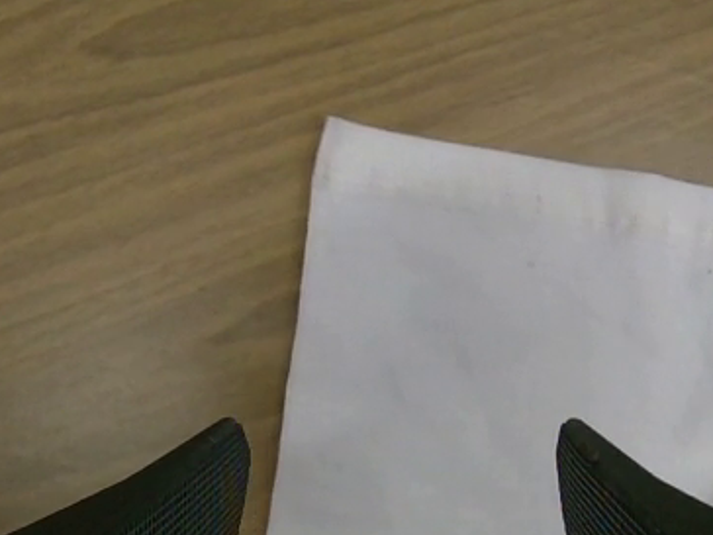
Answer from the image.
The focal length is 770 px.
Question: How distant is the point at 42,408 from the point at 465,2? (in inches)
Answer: 7.1 inches

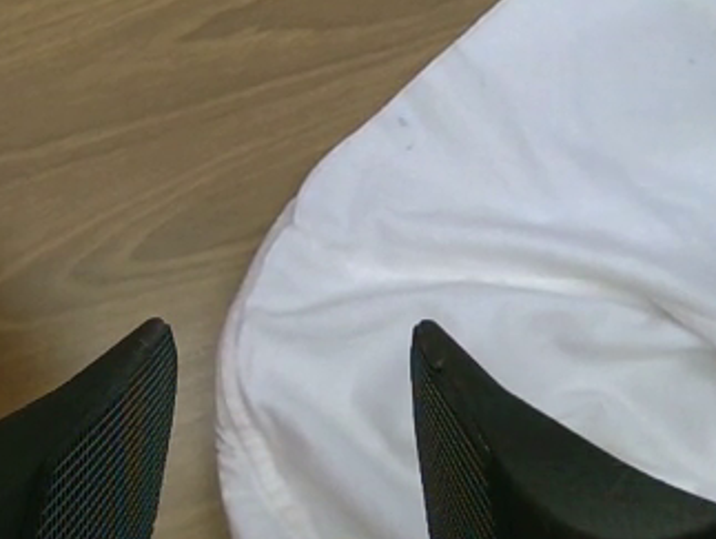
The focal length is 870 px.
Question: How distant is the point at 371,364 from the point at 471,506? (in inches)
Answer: 8.8 inches

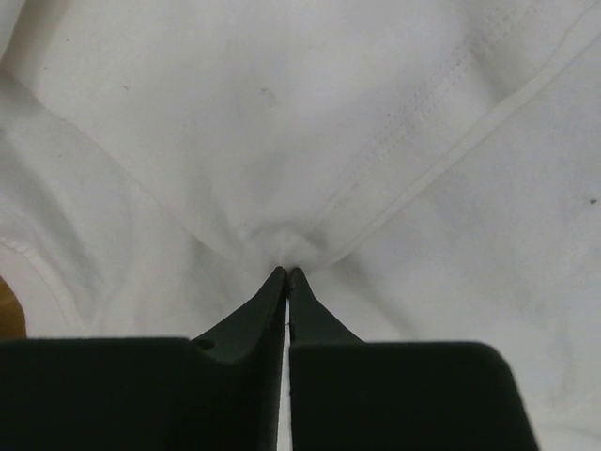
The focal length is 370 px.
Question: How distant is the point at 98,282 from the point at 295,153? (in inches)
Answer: 4.6 inches

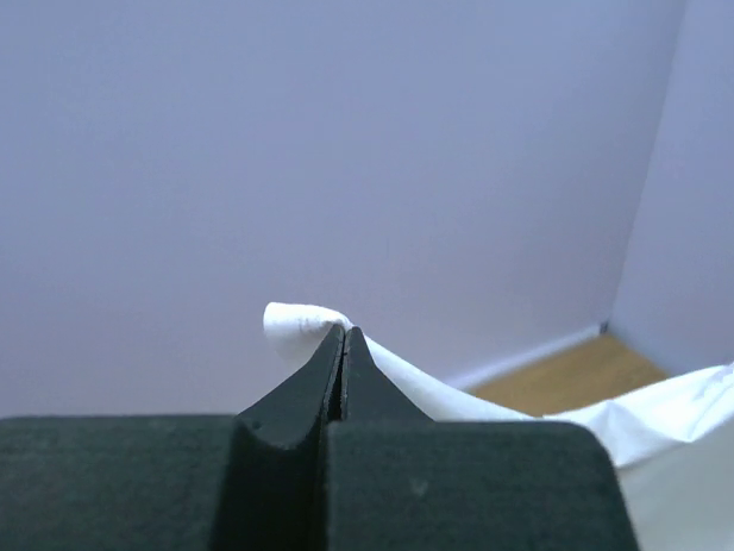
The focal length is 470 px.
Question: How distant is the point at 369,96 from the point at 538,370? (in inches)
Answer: 27.0 inches

